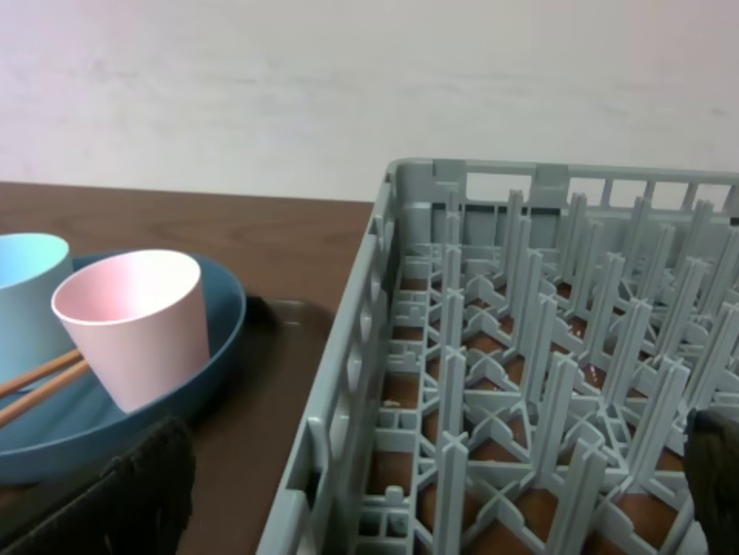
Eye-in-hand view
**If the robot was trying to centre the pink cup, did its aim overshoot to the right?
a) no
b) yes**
b) yes

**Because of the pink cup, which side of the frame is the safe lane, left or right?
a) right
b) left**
a) right

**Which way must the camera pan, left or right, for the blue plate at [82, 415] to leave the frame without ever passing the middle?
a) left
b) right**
b) right

